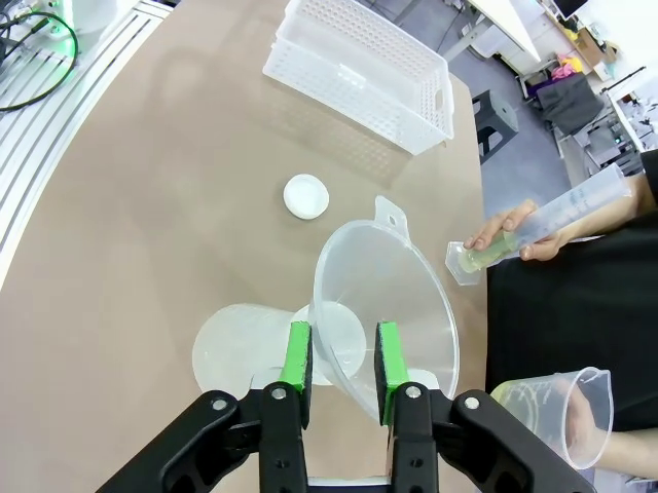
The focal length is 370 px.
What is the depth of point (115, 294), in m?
0.293
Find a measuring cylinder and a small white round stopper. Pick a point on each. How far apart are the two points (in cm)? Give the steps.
Measuring cylinder: pixel (483, 256), depth ≈ 47.8 cm
Small white round stopper: pixel (305, 196), depth ≈ 42.5 cm
Gap across the image ≈ 24.5 cm
Depth gap = 47.8 − 42.5 = 5.3 cm
Straight-line distance = √(gap across the image² + depth gap²) = √(24.5² + 5.3²) = 25.1 cm
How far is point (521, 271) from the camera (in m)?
0.543
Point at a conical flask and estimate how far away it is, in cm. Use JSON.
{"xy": [242, 344], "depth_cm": 33.9}
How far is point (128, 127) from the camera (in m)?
0.347
